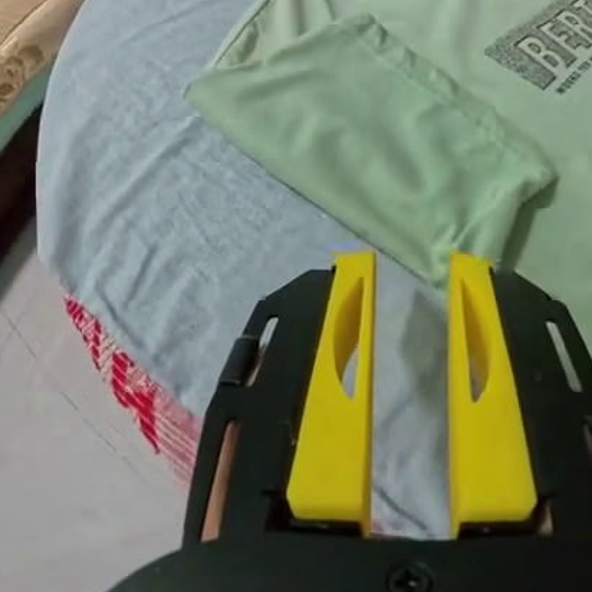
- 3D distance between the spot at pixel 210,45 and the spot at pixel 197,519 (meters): 0.36
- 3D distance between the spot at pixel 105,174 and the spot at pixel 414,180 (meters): 0.23
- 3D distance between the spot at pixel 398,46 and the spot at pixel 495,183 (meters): 0.14
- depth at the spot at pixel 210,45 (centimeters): 32
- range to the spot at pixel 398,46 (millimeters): 270
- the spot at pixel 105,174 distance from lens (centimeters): 29
